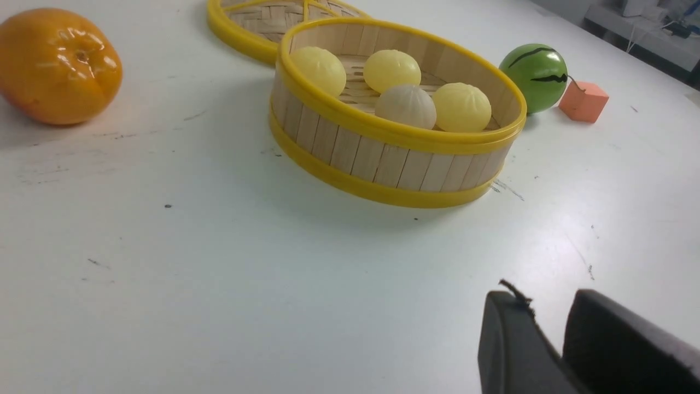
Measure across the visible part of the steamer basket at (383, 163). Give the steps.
Real span: about 19.9 cm
Opposite edges: (274, 80), (510, 147)
Apparent span = sqrt((510 - 274)^2 + (147 - 80)^2) = 245 px
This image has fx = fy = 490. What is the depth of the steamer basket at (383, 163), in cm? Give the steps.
Depth = focal length * real span / apparent span = 490 * 19.9 / 245 = 39.8 cm
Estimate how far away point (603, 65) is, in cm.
81.5
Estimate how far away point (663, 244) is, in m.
0.437
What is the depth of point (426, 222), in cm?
38.1
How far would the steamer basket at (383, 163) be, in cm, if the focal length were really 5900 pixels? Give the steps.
Depth = focal length * real span / apparent span = 5900 * 19.9 / 245 = 479.2 cm
